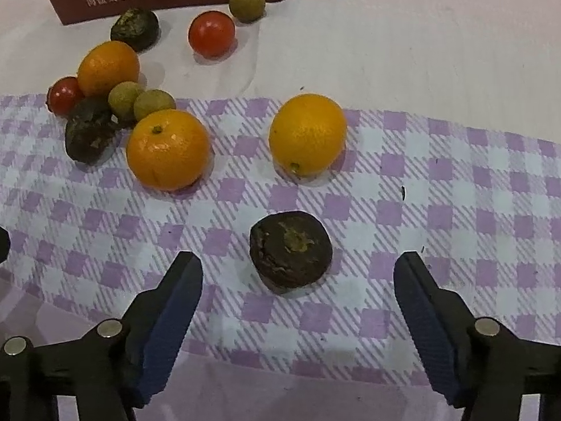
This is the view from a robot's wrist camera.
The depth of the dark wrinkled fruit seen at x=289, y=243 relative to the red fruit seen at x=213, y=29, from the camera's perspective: closer.
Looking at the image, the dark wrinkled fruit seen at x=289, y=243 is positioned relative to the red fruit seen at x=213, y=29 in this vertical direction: down.
